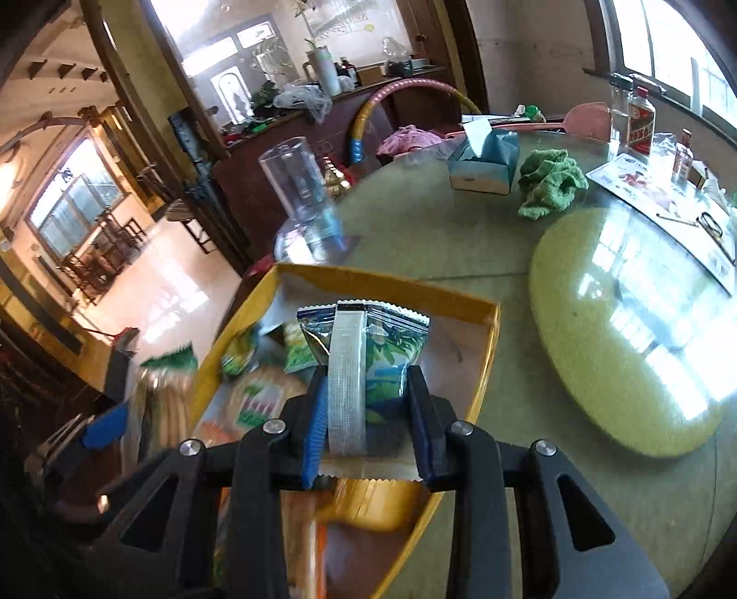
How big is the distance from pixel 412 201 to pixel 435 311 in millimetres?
209

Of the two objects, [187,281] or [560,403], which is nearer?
[560,403]

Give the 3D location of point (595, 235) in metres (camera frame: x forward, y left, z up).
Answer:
(0.247, -0.272, 0.082)

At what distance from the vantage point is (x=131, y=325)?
1.97 meters

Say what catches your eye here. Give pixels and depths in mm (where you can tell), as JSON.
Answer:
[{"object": "snack box", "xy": [488, 350], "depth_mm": 162}, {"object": "tall glass jug", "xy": [300, 184]}, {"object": "round glass-topped table", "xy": [461, 249]}, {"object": "smaller blue-and-green snack sachet", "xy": [369, 364], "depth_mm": 106}]

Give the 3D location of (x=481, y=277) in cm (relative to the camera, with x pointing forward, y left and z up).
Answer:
(26.6, -11.5, 2.7)

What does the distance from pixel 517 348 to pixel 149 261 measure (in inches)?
149.02

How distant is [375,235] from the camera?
1.146 feet

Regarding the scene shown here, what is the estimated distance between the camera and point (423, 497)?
0.467 ft

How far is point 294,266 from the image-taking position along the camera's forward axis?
0.28 meters

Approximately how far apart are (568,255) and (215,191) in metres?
1.25

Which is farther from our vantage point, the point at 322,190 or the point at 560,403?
the point at 322,190

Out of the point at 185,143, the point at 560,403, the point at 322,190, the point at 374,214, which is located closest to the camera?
the point at 560,403

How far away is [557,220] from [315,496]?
36.7cm

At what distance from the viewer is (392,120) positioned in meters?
1.15

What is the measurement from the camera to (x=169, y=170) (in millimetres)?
860

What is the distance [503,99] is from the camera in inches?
47.84

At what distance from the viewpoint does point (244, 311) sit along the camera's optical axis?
265 mm
